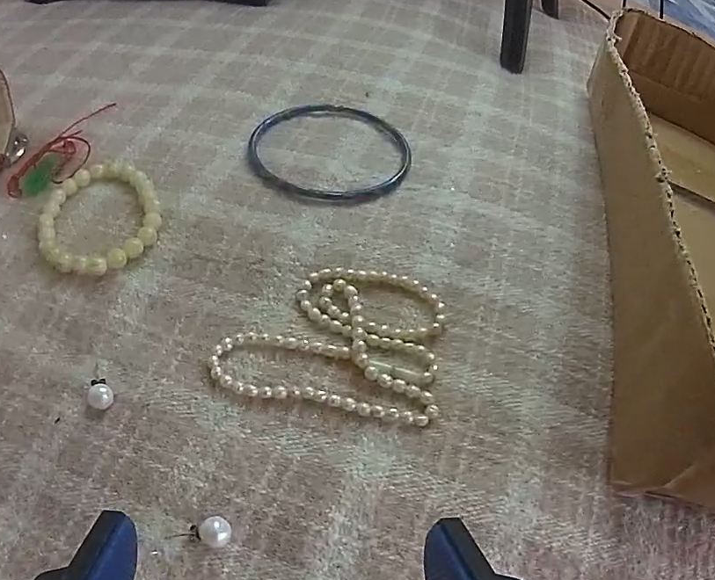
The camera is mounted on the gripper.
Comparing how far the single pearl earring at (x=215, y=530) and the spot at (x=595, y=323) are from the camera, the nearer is the single pearl earring at (x=215, y=530).
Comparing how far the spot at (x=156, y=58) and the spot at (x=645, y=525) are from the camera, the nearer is the spot at (x=645, y=525).
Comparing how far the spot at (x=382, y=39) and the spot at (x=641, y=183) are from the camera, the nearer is the spot at (x=641, y=183).
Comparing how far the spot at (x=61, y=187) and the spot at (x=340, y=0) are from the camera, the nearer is the spot at (x=61, y=187).
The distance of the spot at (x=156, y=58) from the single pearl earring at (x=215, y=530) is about 26.8 centimeters.
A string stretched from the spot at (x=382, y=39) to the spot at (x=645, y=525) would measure 29.1 centimeters.
